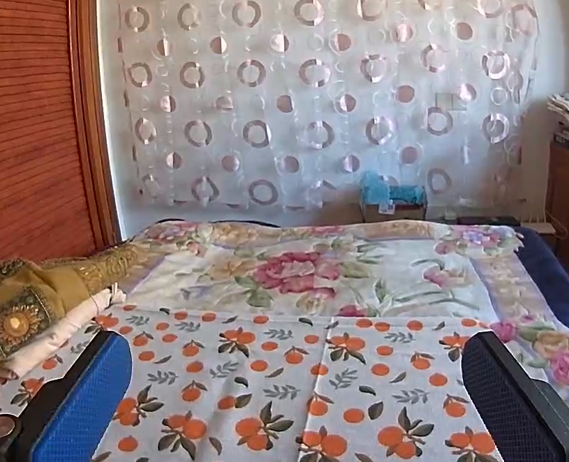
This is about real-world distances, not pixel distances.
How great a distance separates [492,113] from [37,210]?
2082mm

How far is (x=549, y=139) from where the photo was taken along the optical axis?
196.1 cm

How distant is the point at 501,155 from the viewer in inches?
80.64

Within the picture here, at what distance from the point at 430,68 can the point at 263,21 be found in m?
0.90

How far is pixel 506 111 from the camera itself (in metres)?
1.96

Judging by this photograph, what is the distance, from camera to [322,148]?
7.374 feet

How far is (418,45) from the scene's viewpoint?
195.9 cm

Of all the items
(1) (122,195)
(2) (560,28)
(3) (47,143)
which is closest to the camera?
(3) (47,143)

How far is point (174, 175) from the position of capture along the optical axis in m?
2.45

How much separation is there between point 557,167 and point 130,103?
7.901ft

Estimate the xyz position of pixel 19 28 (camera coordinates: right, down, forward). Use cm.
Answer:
(-77.3, -57.4, 97.1)

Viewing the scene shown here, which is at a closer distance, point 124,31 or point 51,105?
point 51,105

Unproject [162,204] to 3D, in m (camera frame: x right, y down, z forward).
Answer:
(-0.738, -0.159, 2.525)

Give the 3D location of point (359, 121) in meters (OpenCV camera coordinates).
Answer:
(0.390, -0.566, 2.163)

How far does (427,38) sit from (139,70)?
160.1 centimetres

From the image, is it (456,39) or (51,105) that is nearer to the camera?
(51,105)

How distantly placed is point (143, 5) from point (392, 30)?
1.39 meters

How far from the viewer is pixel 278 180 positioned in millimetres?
2351

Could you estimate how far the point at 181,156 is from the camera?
7.898 ft

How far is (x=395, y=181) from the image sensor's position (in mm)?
2223

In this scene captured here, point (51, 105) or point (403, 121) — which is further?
point (403, 121)

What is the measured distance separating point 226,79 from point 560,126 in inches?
71.71

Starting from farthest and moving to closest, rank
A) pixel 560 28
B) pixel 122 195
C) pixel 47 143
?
1. pixel 122 195
2. pixel 560 28
3. pixel 47 143
